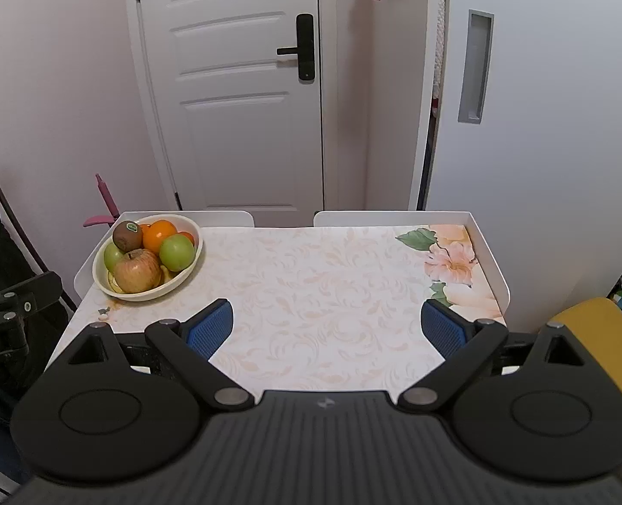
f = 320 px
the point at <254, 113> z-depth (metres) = 1.27
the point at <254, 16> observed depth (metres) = 0.99
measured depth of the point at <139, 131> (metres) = 1.25
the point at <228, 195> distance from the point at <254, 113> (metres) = 0.46
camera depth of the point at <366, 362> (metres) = 0.36
